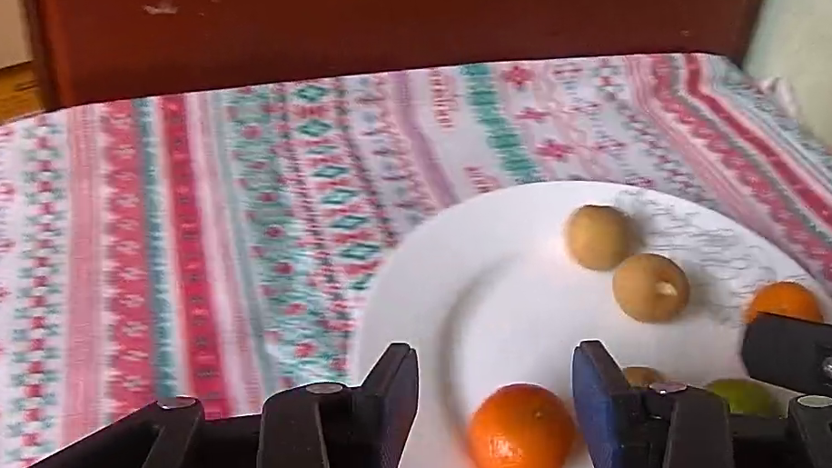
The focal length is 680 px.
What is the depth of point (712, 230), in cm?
30.1
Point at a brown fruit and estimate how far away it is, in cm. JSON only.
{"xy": [649, 288], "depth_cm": 25.5}
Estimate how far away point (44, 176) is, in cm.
26.5
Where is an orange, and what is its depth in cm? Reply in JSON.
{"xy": [523, 432], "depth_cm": 18.9}
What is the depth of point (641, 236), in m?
0.30
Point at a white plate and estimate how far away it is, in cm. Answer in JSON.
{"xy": [493, 304], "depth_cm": 25.8}
